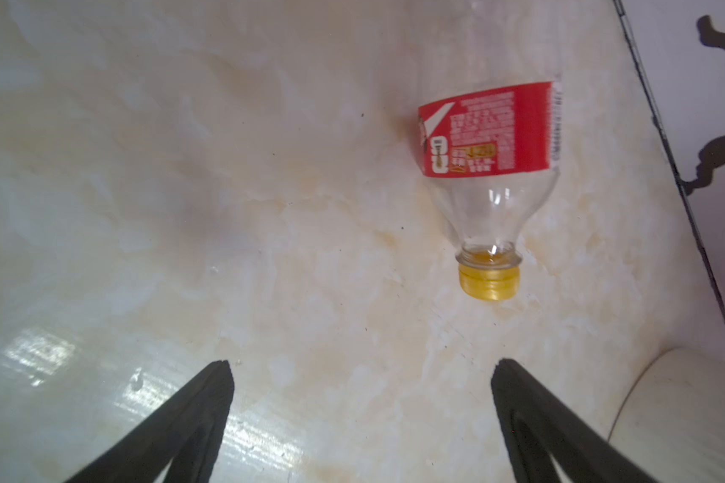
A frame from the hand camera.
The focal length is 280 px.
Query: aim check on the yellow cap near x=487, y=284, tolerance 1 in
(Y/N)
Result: N
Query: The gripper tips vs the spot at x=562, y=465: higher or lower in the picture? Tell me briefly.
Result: In the picture, the gripper tips appear higher than the spot at x=562, y=465.
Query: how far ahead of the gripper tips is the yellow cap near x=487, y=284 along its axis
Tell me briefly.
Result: 2.0 in ahead.
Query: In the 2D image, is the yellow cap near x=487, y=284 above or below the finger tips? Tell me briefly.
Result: In the 2D image, the yellow cap near x=487, y=284 is above the finger tips.
